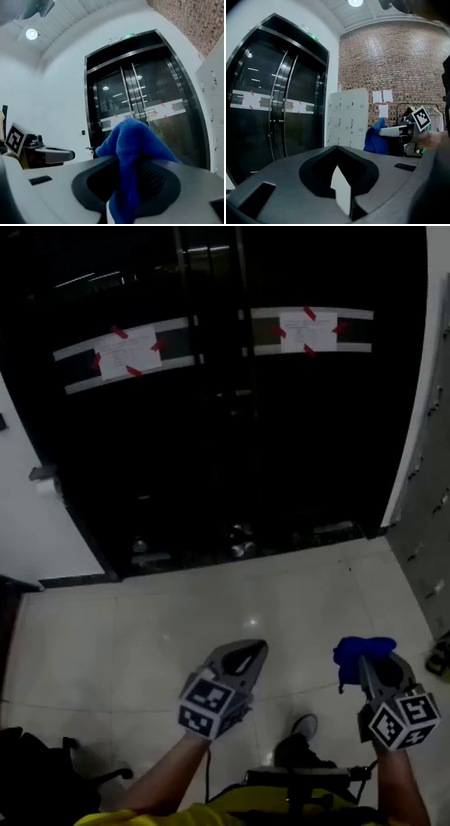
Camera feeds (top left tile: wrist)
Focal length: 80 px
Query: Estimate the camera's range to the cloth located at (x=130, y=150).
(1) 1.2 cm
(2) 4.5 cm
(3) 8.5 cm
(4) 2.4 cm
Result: 3
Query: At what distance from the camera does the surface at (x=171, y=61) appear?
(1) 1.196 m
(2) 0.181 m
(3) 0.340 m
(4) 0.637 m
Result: 1
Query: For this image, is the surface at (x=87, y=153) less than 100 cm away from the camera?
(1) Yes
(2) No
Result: 2
